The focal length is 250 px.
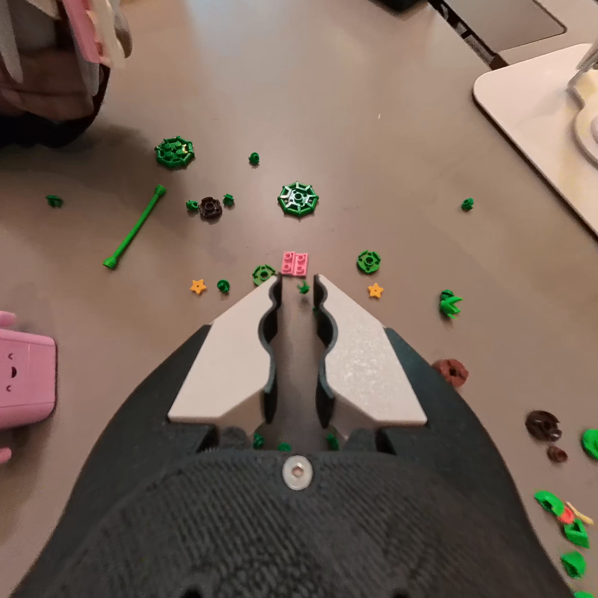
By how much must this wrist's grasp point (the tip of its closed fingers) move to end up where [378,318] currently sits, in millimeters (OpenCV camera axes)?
(51, 27, 10)

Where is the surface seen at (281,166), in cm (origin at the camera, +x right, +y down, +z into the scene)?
(-1.4, -10.5, 19.8)

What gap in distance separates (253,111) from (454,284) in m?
0.213

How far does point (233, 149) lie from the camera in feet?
0.660

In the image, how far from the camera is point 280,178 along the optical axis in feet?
0.637

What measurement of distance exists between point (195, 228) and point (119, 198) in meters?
0.063

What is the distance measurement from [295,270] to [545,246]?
183mm

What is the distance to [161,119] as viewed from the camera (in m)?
0.208

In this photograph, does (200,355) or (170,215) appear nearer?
(200,355)

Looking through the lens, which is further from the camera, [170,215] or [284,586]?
[170,215]

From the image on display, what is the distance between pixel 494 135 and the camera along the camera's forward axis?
0.702ft

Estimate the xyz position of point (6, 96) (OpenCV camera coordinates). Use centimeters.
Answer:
(-17.1, -11.8, 14.6)

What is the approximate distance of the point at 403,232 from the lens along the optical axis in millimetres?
183

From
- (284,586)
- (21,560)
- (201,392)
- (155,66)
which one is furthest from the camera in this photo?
(155,66)

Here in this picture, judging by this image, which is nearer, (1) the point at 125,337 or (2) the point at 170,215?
(1) the point at 125,337

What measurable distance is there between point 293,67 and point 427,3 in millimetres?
178

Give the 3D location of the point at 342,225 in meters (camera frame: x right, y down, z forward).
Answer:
(0.031, -0.054, 0.183)

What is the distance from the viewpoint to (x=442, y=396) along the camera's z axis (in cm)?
6.9

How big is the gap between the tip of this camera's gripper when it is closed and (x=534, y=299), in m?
0.160

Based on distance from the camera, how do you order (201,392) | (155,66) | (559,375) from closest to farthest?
(201,392) → (559,375) → (155,66)

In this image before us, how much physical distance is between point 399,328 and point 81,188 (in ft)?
0.814

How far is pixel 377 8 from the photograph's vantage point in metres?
0.263

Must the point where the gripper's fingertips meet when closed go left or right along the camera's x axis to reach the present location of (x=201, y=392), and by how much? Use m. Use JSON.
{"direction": "left", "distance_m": 0.027}

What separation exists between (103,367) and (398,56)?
358 mm

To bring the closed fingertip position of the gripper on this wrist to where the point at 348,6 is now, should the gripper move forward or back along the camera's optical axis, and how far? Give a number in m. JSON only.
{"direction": "forward", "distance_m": 0.110}

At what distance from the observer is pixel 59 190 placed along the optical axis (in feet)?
0.605

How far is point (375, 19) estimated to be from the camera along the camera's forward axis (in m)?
0.257
